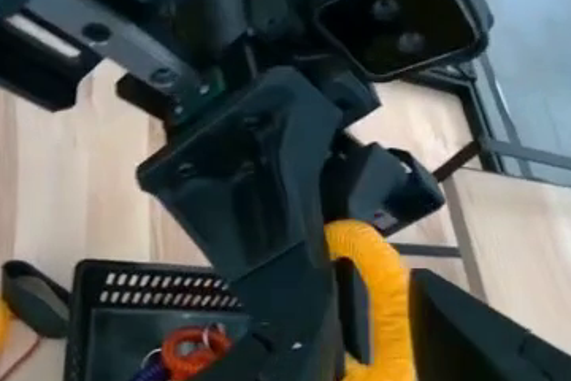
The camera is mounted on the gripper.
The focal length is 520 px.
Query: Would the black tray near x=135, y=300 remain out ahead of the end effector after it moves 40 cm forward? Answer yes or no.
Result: no
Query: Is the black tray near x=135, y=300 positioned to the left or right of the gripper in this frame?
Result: left
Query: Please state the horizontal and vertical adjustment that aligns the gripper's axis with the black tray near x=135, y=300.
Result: left by 13.9 cm, down by 13.1 cm
